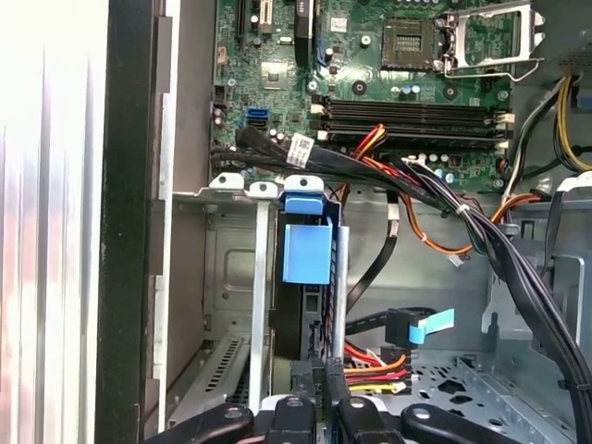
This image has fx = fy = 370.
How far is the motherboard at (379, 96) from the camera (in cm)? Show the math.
True span ≈ 24.3 cm
Opposite edges: (213, 96), (510, 96)
Span in the image = 510 - 213 = 297 px
Depth = focal length * true span / span in the image = 370 * 24.3 / 297 = 30.3 cm
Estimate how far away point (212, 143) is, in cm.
30.1
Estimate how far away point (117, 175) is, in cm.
14.7
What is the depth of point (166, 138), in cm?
15.4
